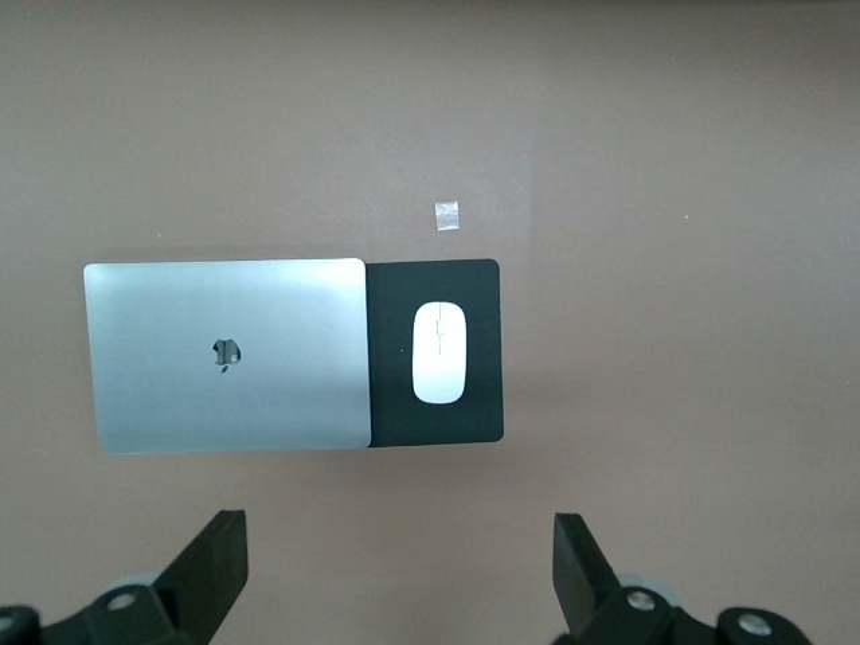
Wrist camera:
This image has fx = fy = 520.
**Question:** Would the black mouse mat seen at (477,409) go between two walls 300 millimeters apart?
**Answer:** Yes.

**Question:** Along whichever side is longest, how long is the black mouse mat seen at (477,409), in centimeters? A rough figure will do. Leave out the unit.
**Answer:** 21

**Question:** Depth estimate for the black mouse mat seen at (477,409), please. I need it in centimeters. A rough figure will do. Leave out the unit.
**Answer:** 59

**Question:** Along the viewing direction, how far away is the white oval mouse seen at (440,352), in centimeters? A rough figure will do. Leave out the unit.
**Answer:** 58

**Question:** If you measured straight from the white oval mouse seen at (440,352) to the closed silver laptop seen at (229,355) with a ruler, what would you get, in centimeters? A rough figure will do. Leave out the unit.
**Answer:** 23

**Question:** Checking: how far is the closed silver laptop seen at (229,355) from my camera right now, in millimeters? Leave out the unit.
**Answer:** 565

